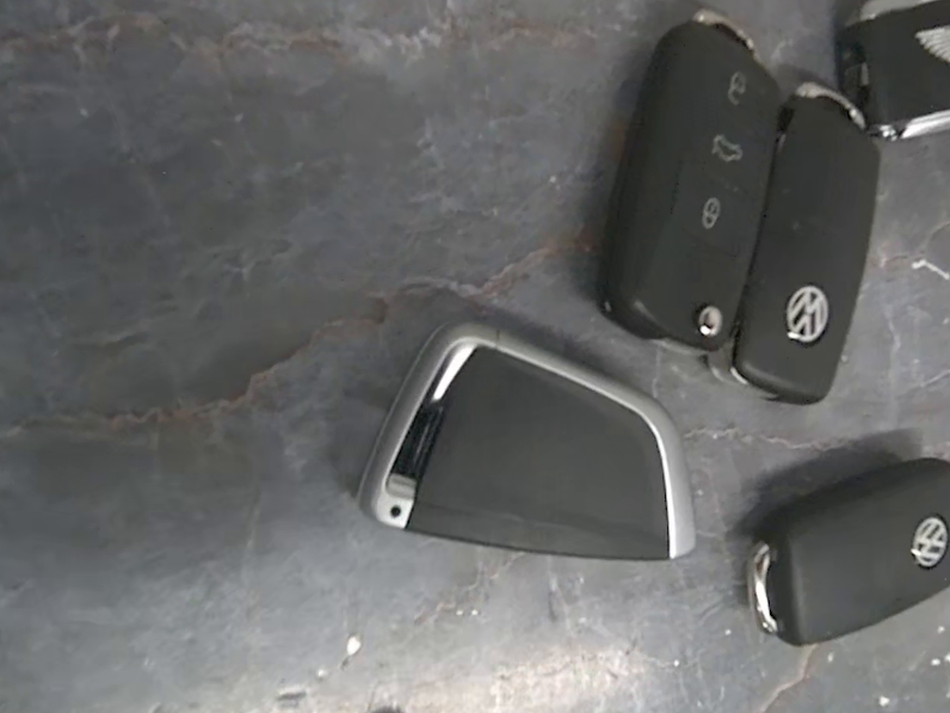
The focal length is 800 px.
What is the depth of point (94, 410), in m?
0.141
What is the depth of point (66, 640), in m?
0.143
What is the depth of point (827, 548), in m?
0.196
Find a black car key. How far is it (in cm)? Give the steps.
Location: (867, 544)
Edge pixels: (835, 484), (886, 619)
Apparent span = √((886 - 835)² + (619 - 484)²) = 144 px
Physical span ≈ 3.7 cm
Depth = focal length · physical span / apparent span = 800 · 3.7 / 144 = 20.6 cm
